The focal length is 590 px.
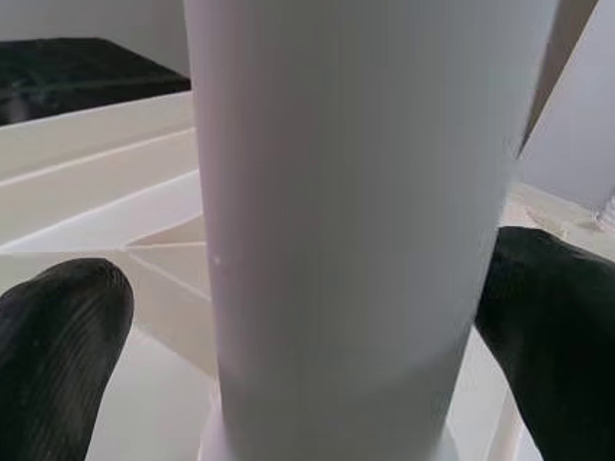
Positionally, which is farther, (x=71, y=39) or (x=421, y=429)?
(x=71, y=39)

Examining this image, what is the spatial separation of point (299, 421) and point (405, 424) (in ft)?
0.048

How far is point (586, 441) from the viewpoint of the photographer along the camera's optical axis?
7.2 centimetres

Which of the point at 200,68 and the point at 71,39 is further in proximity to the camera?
the point at 71,39

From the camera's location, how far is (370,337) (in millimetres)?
71

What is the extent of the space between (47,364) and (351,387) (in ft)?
0.122

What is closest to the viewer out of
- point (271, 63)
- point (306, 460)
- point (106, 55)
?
point (271, 63)

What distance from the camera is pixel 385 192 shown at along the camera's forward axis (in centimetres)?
6.2

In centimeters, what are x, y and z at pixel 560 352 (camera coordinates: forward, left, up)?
(7.7, -3.1, -1.5)

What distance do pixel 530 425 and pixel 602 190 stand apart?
56.0 cm

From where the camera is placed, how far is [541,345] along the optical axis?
0.260ft

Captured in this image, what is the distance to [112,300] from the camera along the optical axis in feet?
0.285

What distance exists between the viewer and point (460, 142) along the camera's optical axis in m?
0.062

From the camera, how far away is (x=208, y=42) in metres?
0.060

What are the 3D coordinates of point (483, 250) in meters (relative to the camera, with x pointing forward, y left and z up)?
(0.075, -0.021, -0.002)

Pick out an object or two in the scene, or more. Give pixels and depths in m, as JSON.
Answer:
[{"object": "leg", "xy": [356, 170], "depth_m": 0.060}]

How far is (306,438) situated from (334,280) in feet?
0.081

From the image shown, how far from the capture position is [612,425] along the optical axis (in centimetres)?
6.9
